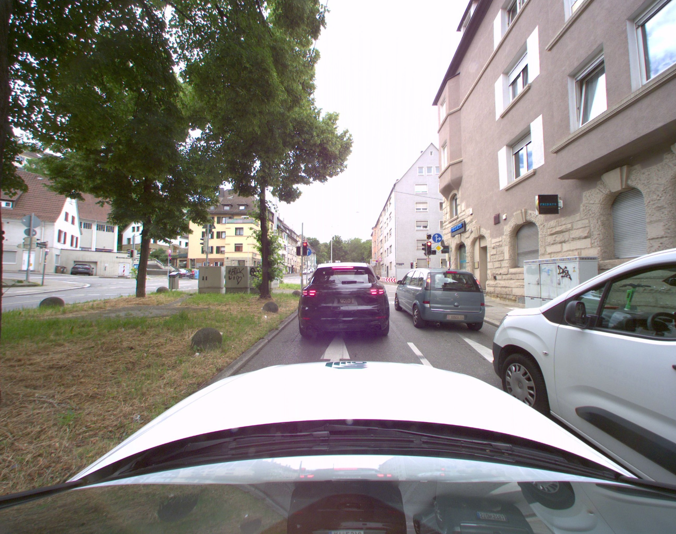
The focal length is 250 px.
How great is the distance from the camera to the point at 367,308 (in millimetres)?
4969

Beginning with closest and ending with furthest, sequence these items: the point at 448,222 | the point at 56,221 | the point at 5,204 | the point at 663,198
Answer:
the point at 5,204 < the point at 663,198 < the point at 448,222 < the point at 56,221

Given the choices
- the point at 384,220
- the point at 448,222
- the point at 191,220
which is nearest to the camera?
the point at 191,220

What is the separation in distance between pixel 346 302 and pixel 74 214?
167 feet

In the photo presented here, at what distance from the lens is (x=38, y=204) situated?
3169 cm

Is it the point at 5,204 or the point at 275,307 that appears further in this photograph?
the point at 275,307

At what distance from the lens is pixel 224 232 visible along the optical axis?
50981 mm

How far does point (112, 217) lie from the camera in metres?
8.71

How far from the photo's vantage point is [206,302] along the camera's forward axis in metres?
9.34

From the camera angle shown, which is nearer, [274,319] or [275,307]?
[274,319]

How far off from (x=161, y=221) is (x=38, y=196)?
40366 mm

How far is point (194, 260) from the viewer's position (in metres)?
50.3

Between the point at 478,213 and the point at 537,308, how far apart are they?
12152mm

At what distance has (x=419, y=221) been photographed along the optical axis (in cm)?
3637

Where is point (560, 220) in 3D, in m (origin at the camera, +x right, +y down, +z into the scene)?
(6.92, -1.41, 8.03)

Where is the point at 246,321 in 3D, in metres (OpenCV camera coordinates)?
(-2.41, 1.39, 6.34)

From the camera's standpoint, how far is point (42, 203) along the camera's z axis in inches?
1257

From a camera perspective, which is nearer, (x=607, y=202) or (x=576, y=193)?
(x=607, y=202)

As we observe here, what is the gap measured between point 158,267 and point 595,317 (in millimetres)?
54583

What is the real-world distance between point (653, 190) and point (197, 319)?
417 inches

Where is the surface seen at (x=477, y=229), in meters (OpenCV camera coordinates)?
(6.99, -1.83, 13.13)

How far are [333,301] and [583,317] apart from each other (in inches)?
144

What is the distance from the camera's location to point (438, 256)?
35.7 meters
